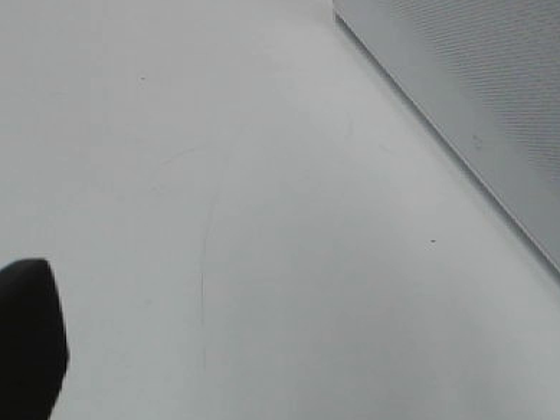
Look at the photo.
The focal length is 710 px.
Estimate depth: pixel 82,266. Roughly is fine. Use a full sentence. In this image, the depth of pixel 82,266 is roughly 16 inches.
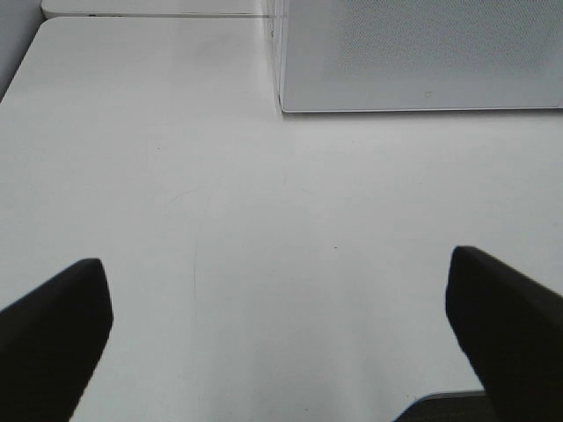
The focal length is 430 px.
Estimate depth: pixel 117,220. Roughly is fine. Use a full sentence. In this image, the depth of pixel 117,220 is roughly 17 inches.
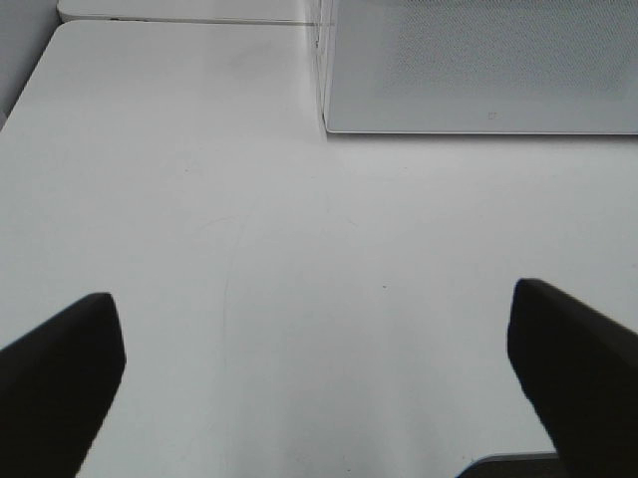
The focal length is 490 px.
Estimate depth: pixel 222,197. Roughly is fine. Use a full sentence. In this image, the depth of pixel 222,197 is roughly 19 inches.
